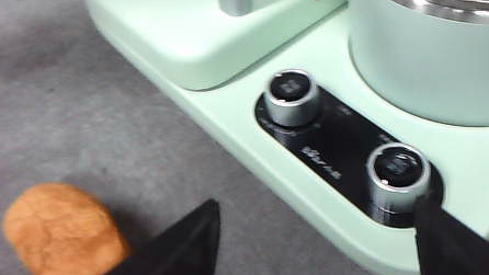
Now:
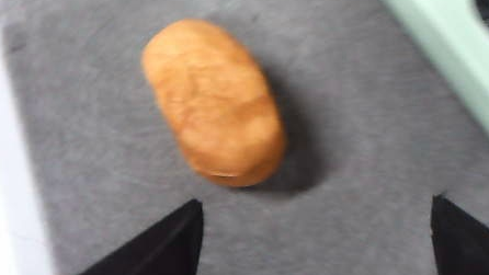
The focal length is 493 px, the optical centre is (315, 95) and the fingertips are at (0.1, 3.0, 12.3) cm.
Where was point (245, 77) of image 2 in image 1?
[90, 217]
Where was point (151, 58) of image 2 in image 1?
[10, 224]
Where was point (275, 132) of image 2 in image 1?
[121, 253]
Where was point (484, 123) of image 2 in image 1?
[284, 200]
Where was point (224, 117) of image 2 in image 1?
[76, 252]
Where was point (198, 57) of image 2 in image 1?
[49, 212]
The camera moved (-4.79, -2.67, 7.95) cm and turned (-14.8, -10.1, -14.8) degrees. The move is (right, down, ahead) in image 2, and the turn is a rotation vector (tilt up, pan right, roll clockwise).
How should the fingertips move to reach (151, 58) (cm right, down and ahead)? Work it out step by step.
Same point in image 1: (10, 224)
Lens distortion: small
Without the rotation = (10, 224) rotated by (14.8, 10.1, 14.8) degrees = (118, 27)
Shift in x = 118 - 151 = -33 px
Pixels from centre = 118 - 315 = -197 px
Depth = (focal length · move right - pixels from centre · move ahead) / shift = (493 · (-4.79) - (-197) · 7.95) / (-33) = (-2361.47 - (-1566.15)) / (-33) = -795.32 / (-33) = 24.1 cm
Right of the camera = (x - centre x) · depth / focal length = (151 - 315) · 24.1 / 493 = -8.0 cm
Down from the camera = (y - centre y) · depth / focal length = (58 - 95) · 24.1 / 493 = -1.8 cm
Offset = (right, down, depth) - fingertips = (-8.0, -1.8, 24.1) - (0.1, 3.0, 12.3) = (-8.1, -4.8, 11.8) cm
If I closed now, would that point be between the fingertips? no
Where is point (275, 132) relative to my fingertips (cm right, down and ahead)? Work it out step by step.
Same point in image 1: (121, 253)
Lens distortion: small
Without the rotation = (121, 253) rotated by (14.8, 10.1, 14.8) degrees = (205, 78)
Shift in x = 205 - 275 = -70 px
Pixels from centre = 205 - 315 = -110 px
Depth = (focal length · move right - pixels from centre · move ahead) / shift = (493 · (-4.79) - (-110) · 7.95) / (-70) = (-2361.47 - (-874.5)) / (-70) = -1486.97 / (-70) = 21.2 cm
Right of the camera = (x - centre x) · depth / focal length = (275 - 315) · 21.2 / 493 = -1.7 cm
Down from the camera = (y - centre y) · depth / focal length = (132 - 95) · 21.2 / 493 = 1.6 cm
Offset = (right, down, depth) - fingertips = (-1.7, 1.6, 21.2) - (0.1, 3.0, 12.3) = (-1.8, -1.4, 8.9) cm
If I closed now, would that point be between the fingertips? no
